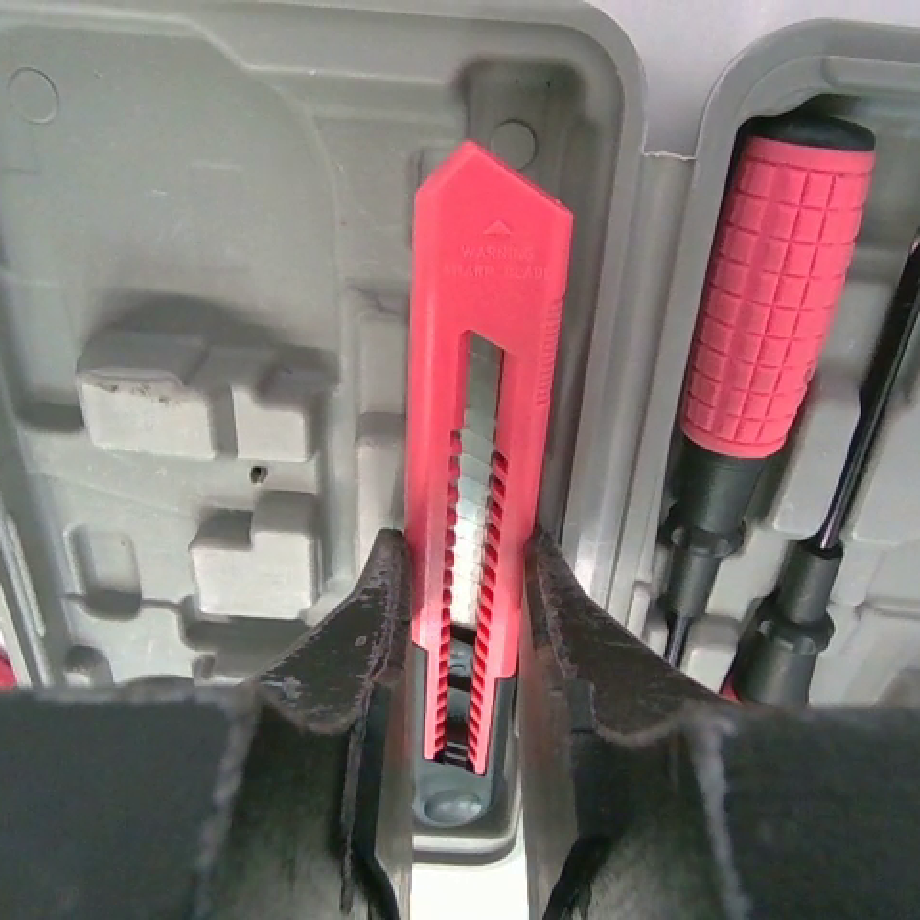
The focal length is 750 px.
Laterally, the thin screwdriver at 773,671 lies away from the gripper tips by 0.06 metres right.
In the left-right direction, the red-handled screwdriver at 798,190 is displaced from the claw by 0.05 metres right.
Moving straight along its axis, the tool tip reaches the level of the red-handled screwdriver at 798,190 after 0.02 metres.
The depth of the thin screwdriver at 773,671 is 0.16 metres.
